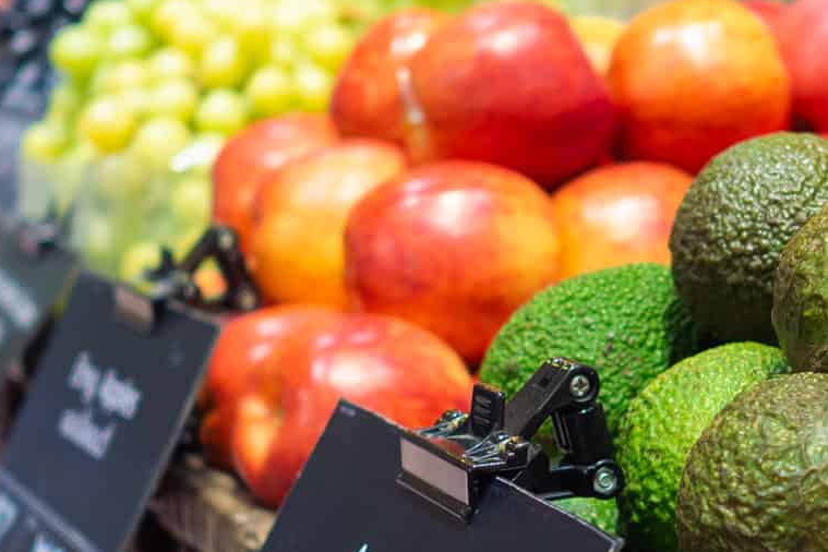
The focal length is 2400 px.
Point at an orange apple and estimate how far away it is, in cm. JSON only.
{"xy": [452, 250], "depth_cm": 90.7}
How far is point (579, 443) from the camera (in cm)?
68.9
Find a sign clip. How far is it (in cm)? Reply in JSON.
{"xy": [513, 444], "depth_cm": 65.0}
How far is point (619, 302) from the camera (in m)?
0.79
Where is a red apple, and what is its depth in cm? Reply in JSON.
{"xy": [331, 378], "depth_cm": 84.7}
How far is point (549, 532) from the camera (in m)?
0.62
